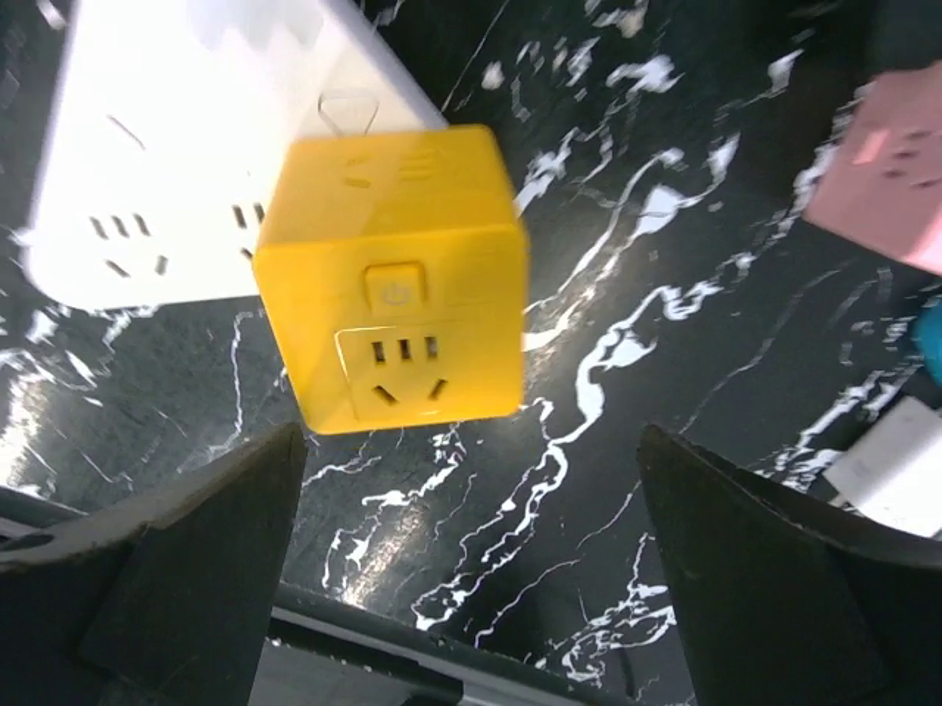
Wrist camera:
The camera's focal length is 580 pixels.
The true width of the yellow cube adapter is 5.8 centimetres.
As far as I can tell, the white triangular power strip is 15.1 centimetres from the camera.
